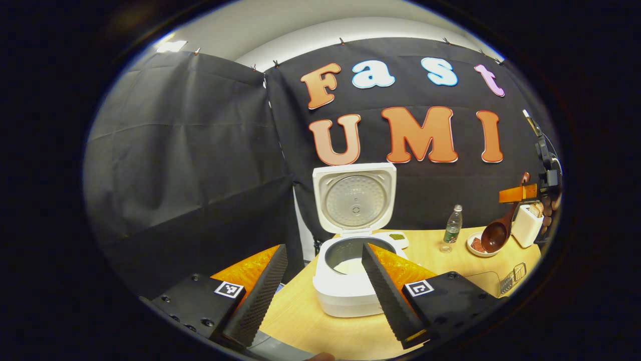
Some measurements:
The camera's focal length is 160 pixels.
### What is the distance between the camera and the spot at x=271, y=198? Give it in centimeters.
93.2 cm

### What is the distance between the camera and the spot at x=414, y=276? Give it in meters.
0.076 m

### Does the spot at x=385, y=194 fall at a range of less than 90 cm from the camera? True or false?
true

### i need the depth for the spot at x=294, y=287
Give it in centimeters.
43.9 cm

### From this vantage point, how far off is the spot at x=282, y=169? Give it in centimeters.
107.5 cm

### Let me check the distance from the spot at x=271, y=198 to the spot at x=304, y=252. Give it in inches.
31.3 in

